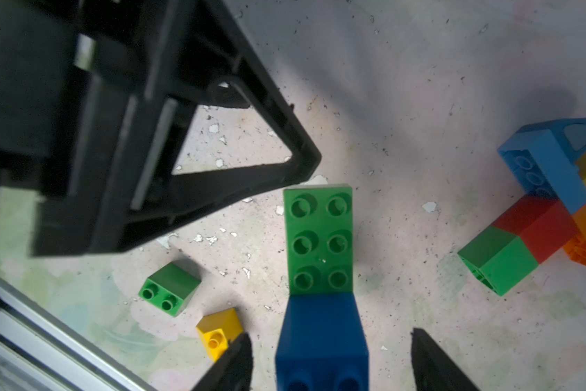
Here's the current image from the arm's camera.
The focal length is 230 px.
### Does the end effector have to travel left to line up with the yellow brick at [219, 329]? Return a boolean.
True

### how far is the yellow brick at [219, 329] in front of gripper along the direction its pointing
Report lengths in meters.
Roughly 0.068 m ahead of the tips.

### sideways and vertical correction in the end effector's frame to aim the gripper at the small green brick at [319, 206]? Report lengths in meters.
Shift 0.004 m to the left and 0.041 m up.

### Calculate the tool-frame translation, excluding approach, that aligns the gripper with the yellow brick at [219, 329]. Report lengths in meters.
Aligning the claw with the yellow brick at [219, 329] in gripper coordinates takes 0.089 m to the left and 0.083 m down.

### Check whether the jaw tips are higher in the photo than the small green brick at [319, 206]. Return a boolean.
False.

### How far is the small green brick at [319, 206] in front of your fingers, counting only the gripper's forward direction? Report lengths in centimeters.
About 3.3 cm, forward only.

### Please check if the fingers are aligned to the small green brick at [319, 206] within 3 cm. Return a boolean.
False

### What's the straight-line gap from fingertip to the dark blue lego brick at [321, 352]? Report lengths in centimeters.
The gap is 1.6 cm.

